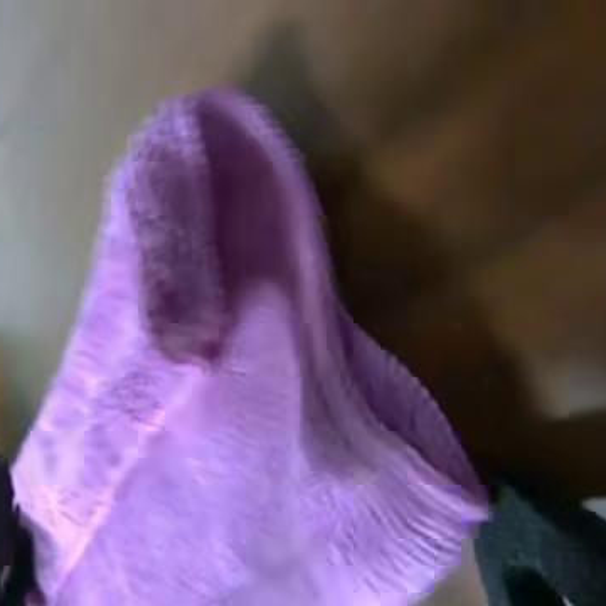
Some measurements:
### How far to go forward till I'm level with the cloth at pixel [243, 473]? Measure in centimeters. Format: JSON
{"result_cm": 2.9}

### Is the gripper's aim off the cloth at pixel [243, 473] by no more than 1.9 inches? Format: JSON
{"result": true}

